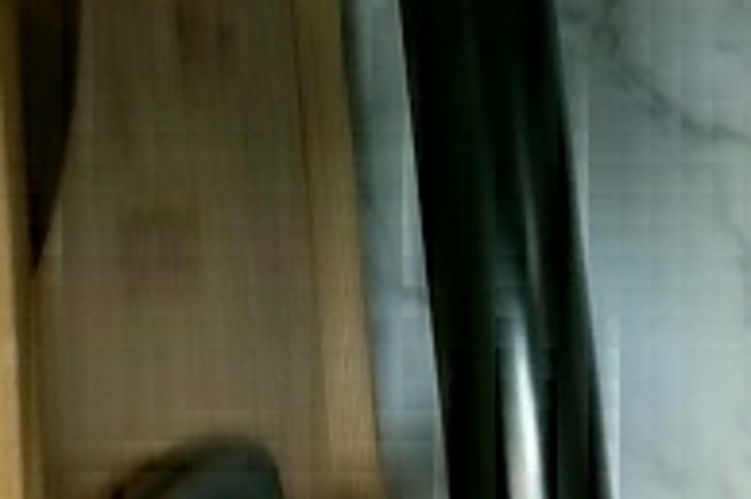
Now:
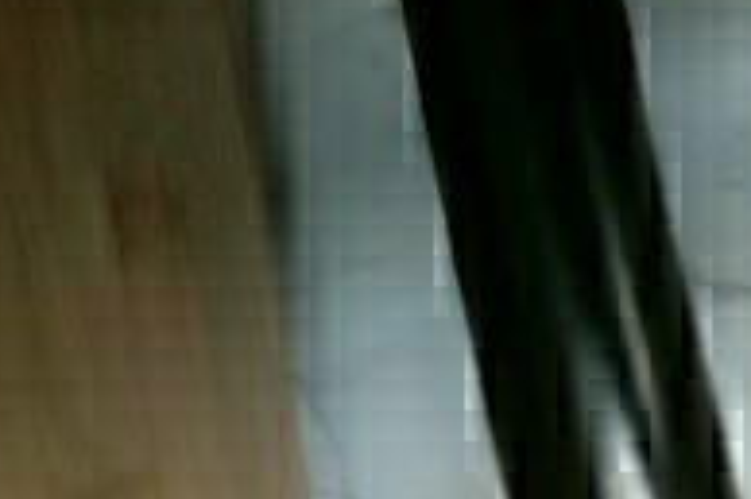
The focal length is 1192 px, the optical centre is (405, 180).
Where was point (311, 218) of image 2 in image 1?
[377, 56]
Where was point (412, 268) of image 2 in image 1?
hidden
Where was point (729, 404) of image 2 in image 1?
[705, 226]
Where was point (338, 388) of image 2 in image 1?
[389, 196]
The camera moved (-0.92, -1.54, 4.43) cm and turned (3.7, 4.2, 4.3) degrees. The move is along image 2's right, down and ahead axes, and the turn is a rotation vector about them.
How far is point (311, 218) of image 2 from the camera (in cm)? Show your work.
Match in image 1: (377, 56)
Lens distortion: small
Corrected for the turn = (377, 56) rotated by (-3.7, -4.2, -4.3) degrees = (283, 139)
Shift in y = 139 − 218 = -79 px
Pixels from centre = 139 − 180 = -41 px
Depth = (focal length × move down − pixels from centre × move ahead) / shift = (1192 × (-1.54) − (-41) × 4.43) / (-79) = (-1835.68 − (-181.63)) / (-79) = -1654.05 / (-79) = 20.9 cm
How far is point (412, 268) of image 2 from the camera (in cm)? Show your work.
Match in image 1: hidden, so can't triangulate
Depth by eye ≈ 20.2 cm
